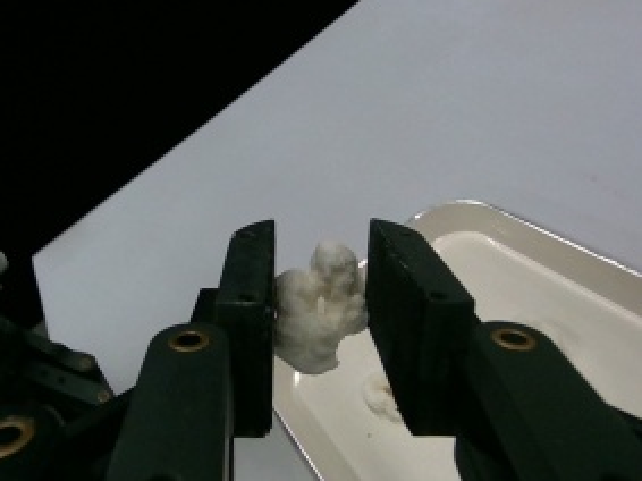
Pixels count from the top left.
closer to camera (the spot at pixel [391, 423] vs the spot at pixel [391, 164]) = the spot at pixel [391, 423]
camera proximity the spot at pixel [232, 184] vs the spot at pixel [536, 57] = the spot at pixel [536, 57]
depth at the spot at pixel [153, 200] = 47.7 centimeters
straight-line distance the spot at pixel [153, 200] to the spot at pixel [214, 180] = 7.5 centimeters
estimated depth of the spot at pixel [214, 180] = 44.9 centimeters
the spot at pixel [416, 96] distance to camera = 39.5 centimeters
